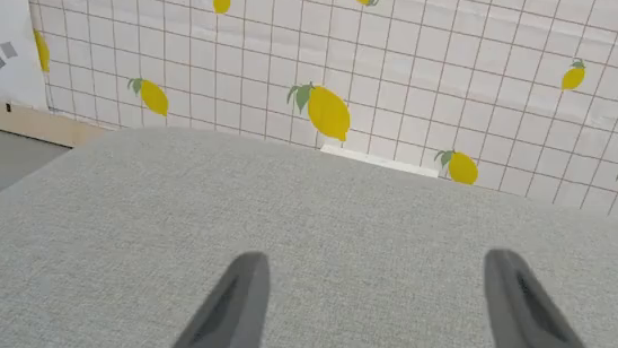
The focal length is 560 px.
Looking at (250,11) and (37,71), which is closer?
(250,11)

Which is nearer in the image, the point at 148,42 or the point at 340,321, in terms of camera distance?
the point at 340,321

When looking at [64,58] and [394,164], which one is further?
[64,58]

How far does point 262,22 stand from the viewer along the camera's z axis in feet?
3.194

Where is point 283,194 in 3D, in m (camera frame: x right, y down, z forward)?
(-0.018, 0.015, 0.406)

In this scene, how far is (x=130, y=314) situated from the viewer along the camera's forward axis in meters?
0.282

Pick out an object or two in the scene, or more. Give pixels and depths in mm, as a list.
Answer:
- lemon-printed grid panel (425, 14): 891 mm

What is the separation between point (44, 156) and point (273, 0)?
596 millimetres

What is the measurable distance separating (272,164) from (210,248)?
137 millimetres

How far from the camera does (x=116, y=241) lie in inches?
13.45

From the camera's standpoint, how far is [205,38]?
1016 mm

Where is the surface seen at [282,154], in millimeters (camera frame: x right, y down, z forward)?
(-22, -17, 485)

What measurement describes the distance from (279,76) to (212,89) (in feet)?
0.444

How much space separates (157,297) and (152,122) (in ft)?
2.879

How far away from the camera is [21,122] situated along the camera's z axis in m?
1.225

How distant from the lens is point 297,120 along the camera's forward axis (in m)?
1.033

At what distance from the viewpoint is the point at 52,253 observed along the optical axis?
0.329 meters

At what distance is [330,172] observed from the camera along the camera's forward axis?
1.490 ft
